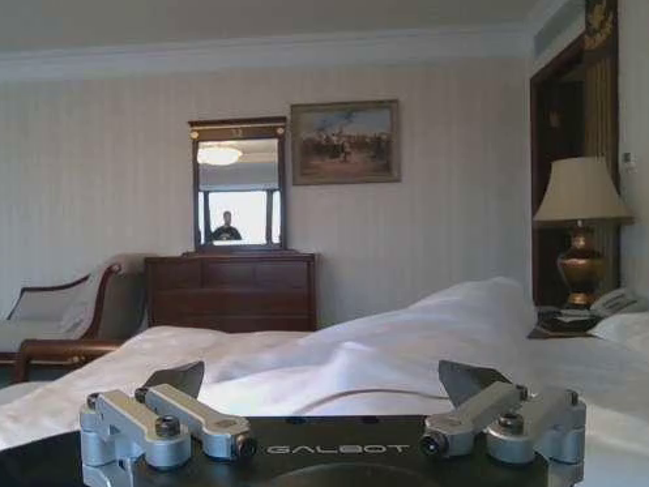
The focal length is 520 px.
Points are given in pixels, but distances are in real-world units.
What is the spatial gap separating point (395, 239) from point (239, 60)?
1778 millimetres

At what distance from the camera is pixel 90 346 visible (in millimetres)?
1942

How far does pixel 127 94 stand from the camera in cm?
388.7

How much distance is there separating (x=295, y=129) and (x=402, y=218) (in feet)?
3.388

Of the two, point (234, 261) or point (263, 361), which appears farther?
point (234, 261)

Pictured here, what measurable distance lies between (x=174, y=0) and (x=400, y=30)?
1.607 m

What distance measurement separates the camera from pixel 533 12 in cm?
357.7

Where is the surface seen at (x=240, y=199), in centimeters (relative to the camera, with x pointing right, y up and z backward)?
(-63.1, 33.3, -383.9)

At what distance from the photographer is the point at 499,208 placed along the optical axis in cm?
381.3

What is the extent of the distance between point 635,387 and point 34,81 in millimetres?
4325

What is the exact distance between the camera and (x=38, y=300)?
3.793 meters

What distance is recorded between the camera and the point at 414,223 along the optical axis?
3833 millimetres

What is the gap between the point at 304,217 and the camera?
3856 mm

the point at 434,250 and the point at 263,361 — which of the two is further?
the point at 434,250

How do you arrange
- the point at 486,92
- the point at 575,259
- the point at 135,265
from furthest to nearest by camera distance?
the point at 486,92, the point at 135,265, the point at 575,259

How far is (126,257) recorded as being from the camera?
127.82 inches

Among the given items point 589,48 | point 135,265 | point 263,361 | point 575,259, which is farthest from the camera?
point 135,265

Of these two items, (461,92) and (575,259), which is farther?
(461,92)

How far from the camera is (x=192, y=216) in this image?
3.866 metres

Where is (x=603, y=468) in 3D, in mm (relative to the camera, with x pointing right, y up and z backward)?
(146, -118, -275)

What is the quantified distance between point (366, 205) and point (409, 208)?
31.5 cm

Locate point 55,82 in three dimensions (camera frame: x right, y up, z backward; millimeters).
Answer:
(-2102, 1257, -3900)

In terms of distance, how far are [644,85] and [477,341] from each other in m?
2.049
